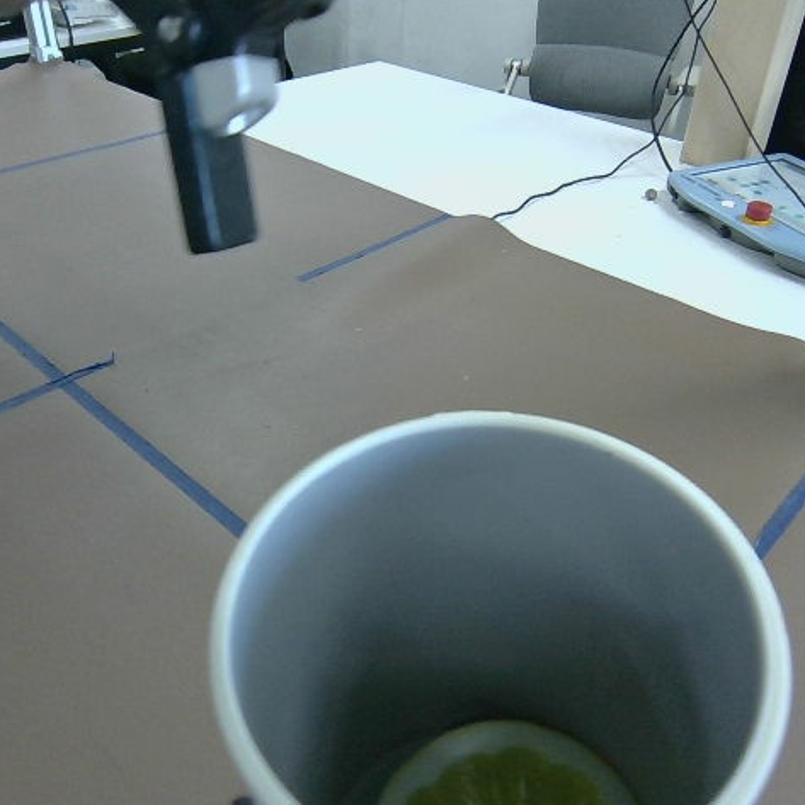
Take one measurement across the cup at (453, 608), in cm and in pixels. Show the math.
True size ≈ 8.0 cm
Opposite edges: (215, 608), (780, 608)
Size in the image = 780 − 215 = 565 px
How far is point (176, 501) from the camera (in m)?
0.438
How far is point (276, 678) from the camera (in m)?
0.131
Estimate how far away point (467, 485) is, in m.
0.142
